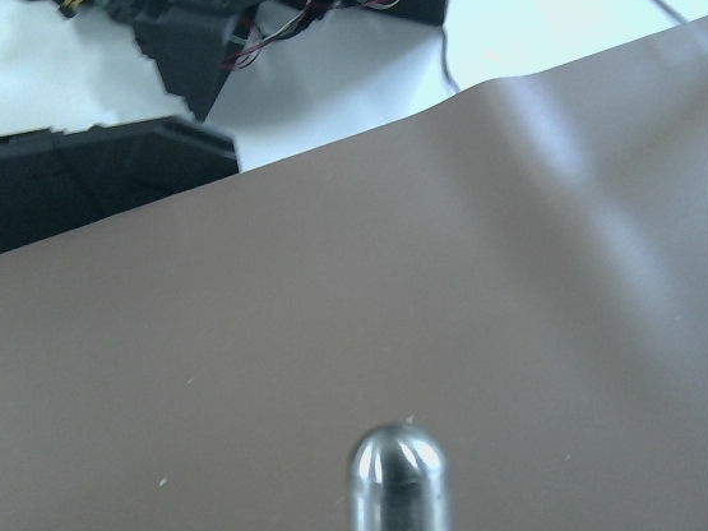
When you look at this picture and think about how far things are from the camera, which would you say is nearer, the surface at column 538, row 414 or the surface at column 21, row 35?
The surface at column 538, row 414.
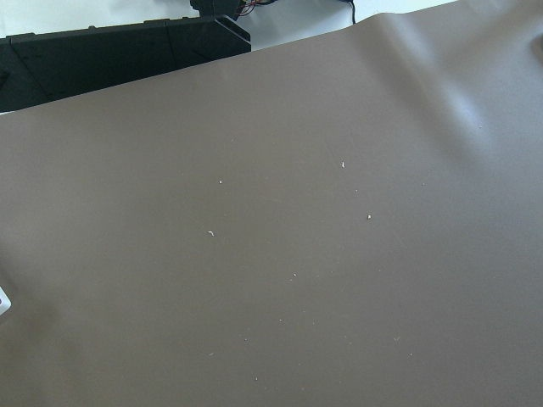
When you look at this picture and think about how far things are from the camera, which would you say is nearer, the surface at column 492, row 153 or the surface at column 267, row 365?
The surface at column 267, row 365.
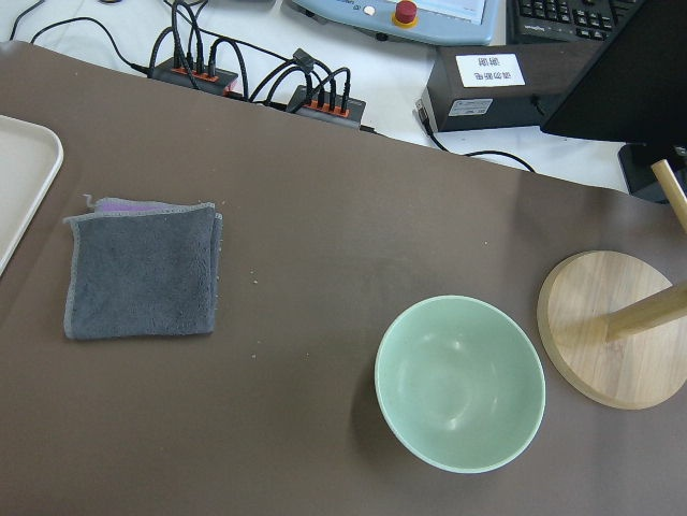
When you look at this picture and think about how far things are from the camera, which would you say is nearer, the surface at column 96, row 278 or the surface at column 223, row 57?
The surface at column 96, row 278.
